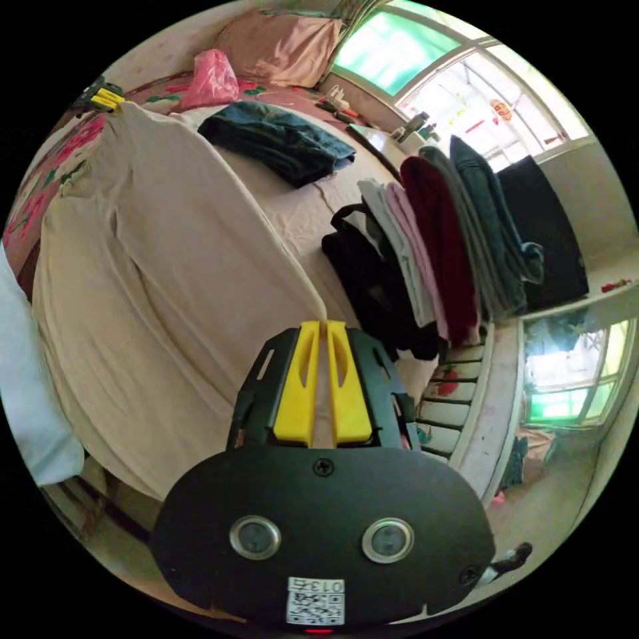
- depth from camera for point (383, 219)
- Roughly 318 mm.
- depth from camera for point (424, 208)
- Roughly 269 mm.
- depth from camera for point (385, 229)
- Roughly 322 mm.
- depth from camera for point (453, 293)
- Roughly 282 mm.
